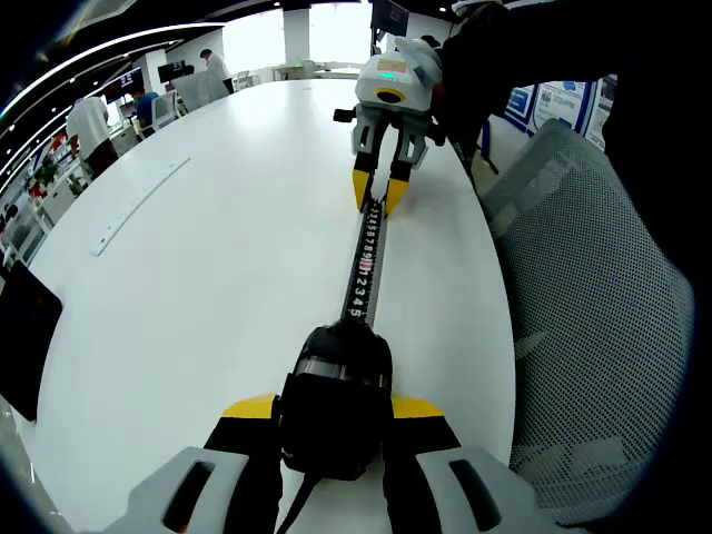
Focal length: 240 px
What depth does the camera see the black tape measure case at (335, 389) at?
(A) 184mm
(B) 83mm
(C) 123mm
B
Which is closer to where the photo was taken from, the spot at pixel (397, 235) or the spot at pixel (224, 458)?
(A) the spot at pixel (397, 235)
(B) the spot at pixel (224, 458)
B
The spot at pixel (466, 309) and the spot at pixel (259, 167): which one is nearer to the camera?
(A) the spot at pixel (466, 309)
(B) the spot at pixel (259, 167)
A
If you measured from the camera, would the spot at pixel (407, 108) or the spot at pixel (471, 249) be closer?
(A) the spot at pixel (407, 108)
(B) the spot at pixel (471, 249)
A
